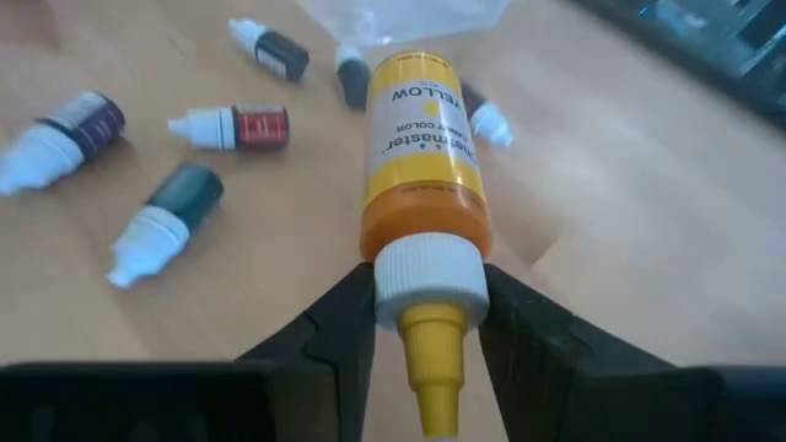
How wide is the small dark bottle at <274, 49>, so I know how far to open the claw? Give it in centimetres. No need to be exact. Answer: 2
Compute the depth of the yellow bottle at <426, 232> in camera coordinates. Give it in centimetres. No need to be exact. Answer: 10
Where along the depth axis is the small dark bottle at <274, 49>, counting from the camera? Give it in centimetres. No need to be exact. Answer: 22
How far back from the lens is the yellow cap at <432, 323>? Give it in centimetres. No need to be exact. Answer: 8
